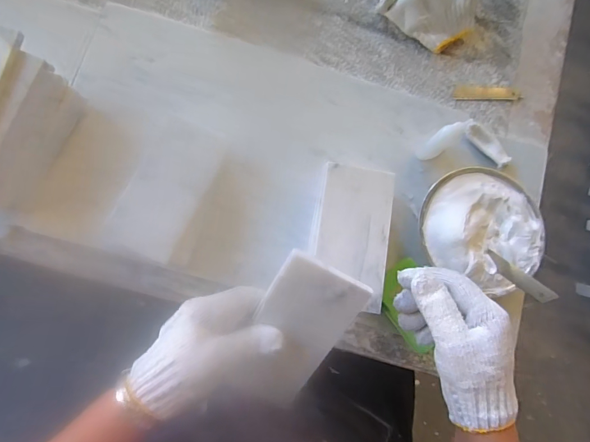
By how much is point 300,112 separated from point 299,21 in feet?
0.442

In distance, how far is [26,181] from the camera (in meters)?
0.420

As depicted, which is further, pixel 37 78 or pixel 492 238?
pixel 492 238

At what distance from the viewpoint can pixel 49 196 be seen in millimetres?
442

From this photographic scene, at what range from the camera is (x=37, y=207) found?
1.433ft

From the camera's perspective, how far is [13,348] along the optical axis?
47.47 inches

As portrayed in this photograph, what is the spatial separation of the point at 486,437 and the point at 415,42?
1.571 feet

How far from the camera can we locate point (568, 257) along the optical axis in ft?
5.207

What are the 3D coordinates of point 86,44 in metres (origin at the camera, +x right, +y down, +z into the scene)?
(-0.254, -0.215, 0.474)

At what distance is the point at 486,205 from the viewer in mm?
447

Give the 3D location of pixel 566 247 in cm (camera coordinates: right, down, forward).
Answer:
(113.8, 11.3, 158.2)

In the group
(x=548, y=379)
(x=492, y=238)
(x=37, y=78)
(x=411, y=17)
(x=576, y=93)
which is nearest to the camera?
(x=37, y=78)

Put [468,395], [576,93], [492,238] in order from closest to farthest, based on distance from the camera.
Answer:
[468,395] → [492,238] → [576,93]

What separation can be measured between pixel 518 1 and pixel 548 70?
0.113 metres

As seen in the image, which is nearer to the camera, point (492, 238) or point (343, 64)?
point (492, 238)

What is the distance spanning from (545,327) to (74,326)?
1642 millimetres

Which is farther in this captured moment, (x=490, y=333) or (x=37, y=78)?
(x=37, y=78)

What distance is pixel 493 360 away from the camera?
29.0cm

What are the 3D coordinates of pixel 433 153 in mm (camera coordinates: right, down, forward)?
(168, -81, 462)

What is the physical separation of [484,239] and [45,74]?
0.510m

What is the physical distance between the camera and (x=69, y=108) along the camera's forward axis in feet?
1.446

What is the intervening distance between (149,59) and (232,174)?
0.597 feet

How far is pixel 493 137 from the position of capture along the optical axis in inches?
19.55
